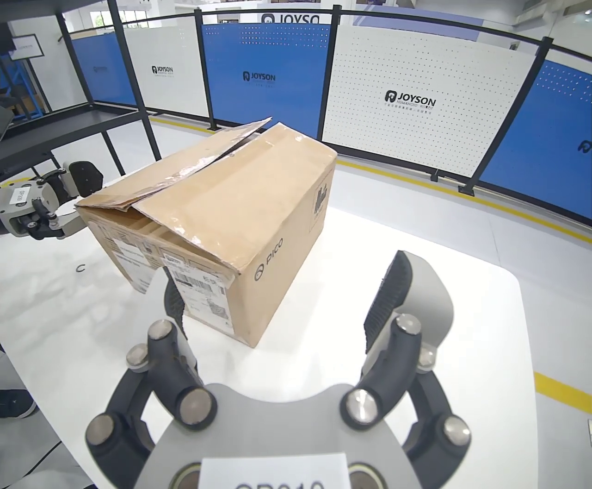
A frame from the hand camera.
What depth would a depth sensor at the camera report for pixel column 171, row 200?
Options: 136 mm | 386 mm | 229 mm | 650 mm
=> 229 mm
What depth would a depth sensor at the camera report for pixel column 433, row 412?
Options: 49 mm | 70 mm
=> 70 mm
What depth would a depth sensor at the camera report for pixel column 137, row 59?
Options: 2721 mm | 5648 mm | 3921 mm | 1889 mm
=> 2721 mm
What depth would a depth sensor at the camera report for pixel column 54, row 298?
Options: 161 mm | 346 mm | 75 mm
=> 346 mm
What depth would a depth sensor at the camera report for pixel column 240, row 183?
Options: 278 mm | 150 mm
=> 278 mm
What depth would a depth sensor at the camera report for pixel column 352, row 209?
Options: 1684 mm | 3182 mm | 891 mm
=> 1684 mm
